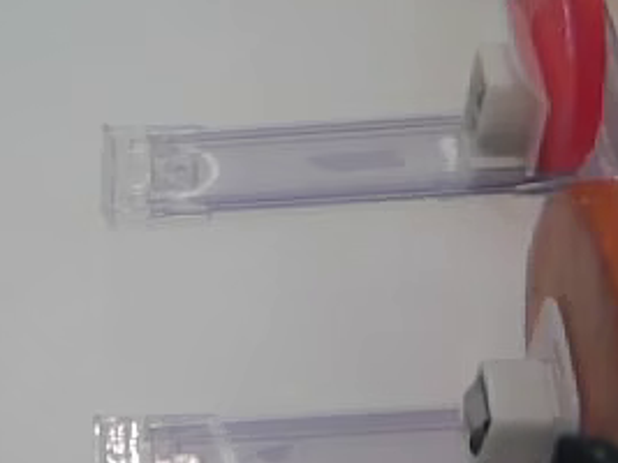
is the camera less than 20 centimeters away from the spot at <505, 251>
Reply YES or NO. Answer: NO.
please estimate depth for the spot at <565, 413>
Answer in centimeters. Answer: 28.9 centimeters.
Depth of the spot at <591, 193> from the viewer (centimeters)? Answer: 28.3 centimeters.
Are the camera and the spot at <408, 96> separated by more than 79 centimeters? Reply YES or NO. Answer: NO.
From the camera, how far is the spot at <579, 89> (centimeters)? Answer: 33.8 centimeters.
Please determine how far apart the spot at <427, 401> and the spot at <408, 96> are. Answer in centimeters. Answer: 12.2 centimeters.
